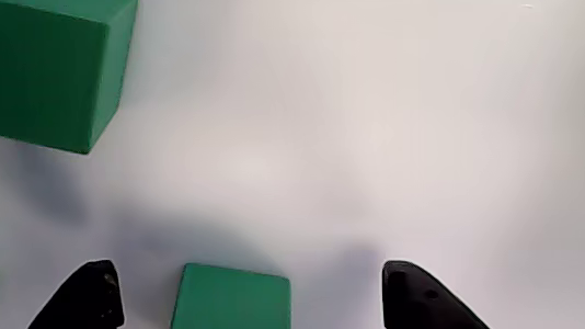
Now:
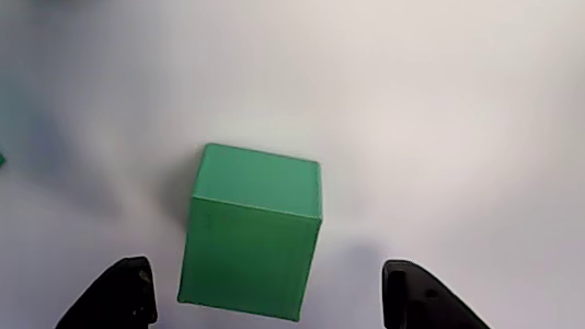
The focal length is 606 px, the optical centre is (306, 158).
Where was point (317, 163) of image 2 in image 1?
[287, 280]
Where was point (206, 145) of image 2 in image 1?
[185, 265]
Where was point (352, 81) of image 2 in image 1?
[320, 212]
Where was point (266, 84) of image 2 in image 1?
[241, 214]
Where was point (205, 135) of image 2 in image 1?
[187, 255]
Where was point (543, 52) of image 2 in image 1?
[502, 179]
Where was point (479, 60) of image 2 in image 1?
[439, 191]
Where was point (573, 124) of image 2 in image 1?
[529, 239]
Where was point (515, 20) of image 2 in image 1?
[475, 153]
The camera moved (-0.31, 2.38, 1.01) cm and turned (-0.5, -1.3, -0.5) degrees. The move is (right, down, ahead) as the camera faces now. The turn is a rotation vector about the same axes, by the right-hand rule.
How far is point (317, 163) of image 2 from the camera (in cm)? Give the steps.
Same point in image 1: (287, 280)
Lens distortion: small
Corrected for the turn = (287, 280) rotated by (0.5, 1.3, 0.5) degrees = (300, 274)
Parallax in y = 274 - 163 = 111 px
Pixels from centre = 274 - 158 = 116 px
Depth = (focal length * move down - pixels from centre * move ahead) / parallax = (606 * 2.38 - 116 * 1.01) / 111 = (1442.28 - 117.16) / 111 = 1325.12 / 111 = 11.9 cm
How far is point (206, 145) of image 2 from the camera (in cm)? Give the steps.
Same point in image 1: (185, 265)
Lens distortion: small
Corrected for the turn = (185, 265) rotated by (0.5, 1.3, 0.5) degrees = (199, 258)
Parallax in y = 258 - 145 = 113 px
Pixels from centre = 258 - 158 = 100 px
Depth = (focal length * move down - pixels from centre * move ahead) / parallax = (606 * 2.38 - 100 * 1.01) / 113 = (1442.28 - 101) / 113 = 1341.28 / 113 = 11.9 cm
